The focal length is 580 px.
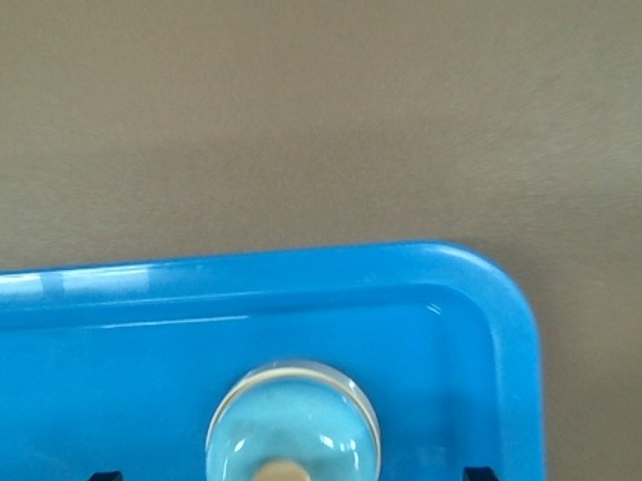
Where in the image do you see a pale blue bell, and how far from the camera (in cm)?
(293, 453), 17.3 cm

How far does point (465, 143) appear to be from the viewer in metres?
0.210

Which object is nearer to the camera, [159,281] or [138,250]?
[159,281]

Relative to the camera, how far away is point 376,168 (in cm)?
21.3

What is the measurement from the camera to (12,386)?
221 millimetres

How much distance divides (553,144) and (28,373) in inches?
8.48

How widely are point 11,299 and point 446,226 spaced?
151 mm

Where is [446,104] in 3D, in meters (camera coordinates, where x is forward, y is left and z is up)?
(0.210, -0.046, 0.049)

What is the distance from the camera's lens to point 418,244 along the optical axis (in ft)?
0.597

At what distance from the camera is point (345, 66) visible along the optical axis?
0.698 feet

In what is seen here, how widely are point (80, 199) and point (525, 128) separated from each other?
0.550 ft

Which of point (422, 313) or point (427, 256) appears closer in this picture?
point (427, 256)

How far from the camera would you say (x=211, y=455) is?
0.181 meters

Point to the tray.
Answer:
(506,342)

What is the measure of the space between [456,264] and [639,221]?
79mm

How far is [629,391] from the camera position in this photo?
0.207 meters

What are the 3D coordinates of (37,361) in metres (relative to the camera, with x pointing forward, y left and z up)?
(0.220, 0.109, -0.047)

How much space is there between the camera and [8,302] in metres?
0.188
